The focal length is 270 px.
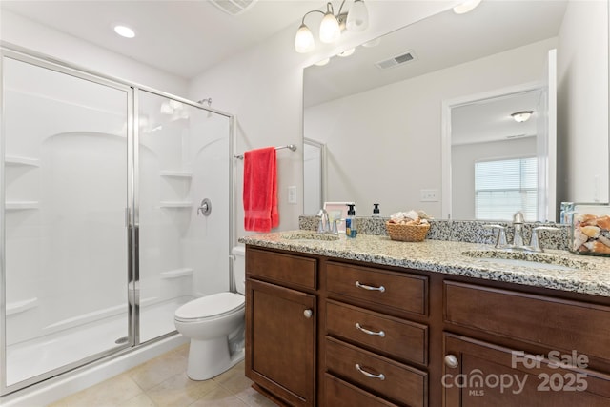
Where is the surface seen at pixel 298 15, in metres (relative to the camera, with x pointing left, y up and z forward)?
(0.04, 1.34, 1.91)

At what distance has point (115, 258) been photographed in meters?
2.23

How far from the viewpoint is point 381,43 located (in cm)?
158

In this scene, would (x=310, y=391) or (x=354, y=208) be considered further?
(x=354, y=208)

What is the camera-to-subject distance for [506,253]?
3.50ft

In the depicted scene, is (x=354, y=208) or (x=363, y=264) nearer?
(x=363, y=264)

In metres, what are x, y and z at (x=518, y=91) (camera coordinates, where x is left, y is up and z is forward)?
(-0.96, 0.50, 1.20)

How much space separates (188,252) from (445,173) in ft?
7.47

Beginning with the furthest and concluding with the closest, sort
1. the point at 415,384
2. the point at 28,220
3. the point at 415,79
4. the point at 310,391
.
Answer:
1. the point at 28,220
2. the point at 415,79
3. the point at 310,391
4. the point at 415,384

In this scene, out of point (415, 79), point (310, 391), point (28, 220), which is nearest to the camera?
point (310, 391)

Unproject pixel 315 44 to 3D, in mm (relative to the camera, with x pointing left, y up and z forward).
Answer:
(-70, 1120, 1885)

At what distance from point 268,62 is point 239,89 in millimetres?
378

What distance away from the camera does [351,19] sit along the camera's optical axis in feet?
5.19

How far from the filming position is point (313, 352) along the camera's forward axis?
116cm

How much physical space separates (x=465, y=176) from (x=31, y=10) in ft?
9.78

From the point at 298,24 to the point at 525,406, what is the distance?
7.60 ft

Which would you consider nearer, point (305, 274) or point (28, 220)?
point (305, 274)

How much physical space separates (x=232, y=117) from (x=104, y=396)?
2.13m

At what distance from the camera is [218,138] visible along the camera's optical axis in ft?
8.16

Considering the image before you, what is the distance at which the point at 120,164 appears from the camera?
2070mm

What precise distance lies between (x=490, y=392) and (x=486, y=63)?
4.45 ft

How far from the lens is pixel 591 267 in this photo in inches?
31.9

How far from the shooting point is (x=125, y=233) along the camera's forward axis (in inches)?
85.8
